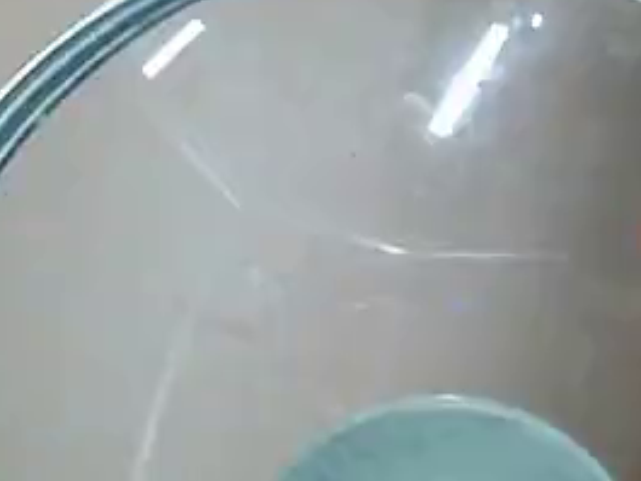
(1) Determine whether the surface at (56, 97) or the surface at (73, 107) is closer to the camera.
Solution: The surface at (56, 97)
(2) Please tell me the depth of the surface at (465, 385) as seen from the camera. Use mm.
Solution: Around 327 millimetres
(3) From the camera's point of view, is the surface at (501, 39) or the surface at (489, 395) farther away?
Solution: The surface at (489, 395)
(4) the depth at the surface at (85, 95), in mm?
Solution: Around 250 millimetres
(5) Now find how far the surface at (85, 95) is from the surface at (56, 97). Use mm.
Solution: Around 48 millimetres
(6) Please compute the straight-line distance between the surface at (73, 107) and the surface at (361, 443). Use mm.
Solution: Around 138 millimetres
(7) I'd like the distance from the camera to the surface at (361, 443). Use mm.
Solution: Around 155 millimetres
